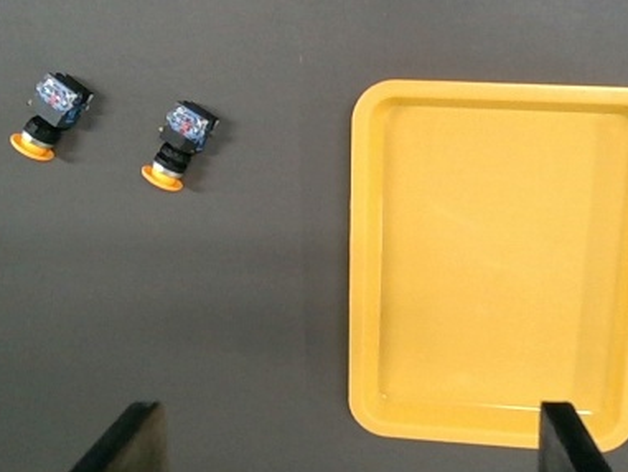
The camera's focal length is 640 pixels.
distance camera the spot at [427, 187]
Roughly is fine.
Looking through the camera, the spot at [427, 187] is about 22in away.

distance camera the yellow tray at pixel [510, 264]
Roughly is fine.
Looking through the camera, the yellow tray at pixel [510, 264] is about 23in away.

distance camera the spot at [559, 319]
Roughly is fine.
Looking through the camera, the spot at [559, 319] is about 23in away.

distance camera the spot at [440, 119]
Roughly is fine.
Looking through the camera, the spot at [440, 119] is about 22in away.

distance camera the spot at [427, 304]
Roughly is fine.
Looking through the camera, the spot at [427, 304] is about 24in away.

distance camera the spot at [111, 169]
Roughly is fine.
Looking through the camera, the spot at [111, 169] is about 25in away.

